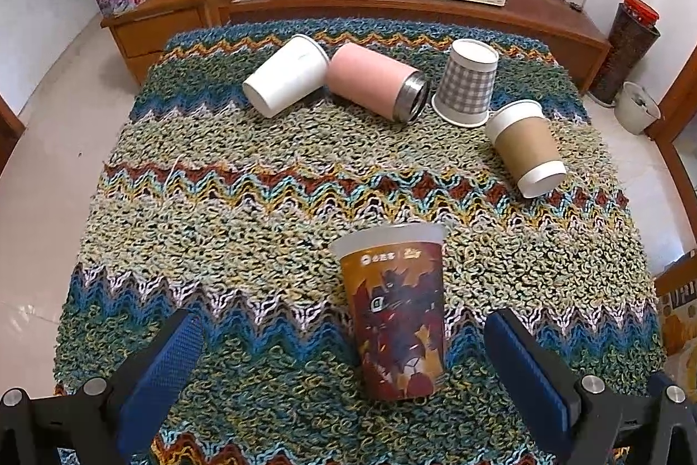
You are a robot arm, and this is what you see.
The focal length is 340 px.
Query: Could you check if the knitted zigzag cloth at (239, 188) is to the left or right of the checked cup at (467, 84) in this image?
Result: left
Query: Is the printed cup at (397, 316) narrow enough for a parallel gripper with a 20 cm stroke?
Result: yes
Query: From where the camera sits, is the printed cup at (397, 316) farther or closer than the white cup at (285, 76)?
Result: closer
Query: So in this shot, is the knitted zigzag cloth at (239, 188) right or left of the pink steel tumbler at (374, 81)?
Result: left
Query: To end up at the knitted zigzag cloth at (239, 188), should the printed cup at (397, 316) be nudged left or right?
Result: left
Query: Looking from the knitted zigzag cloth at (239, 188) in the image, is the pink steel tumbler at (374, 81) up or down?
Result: up
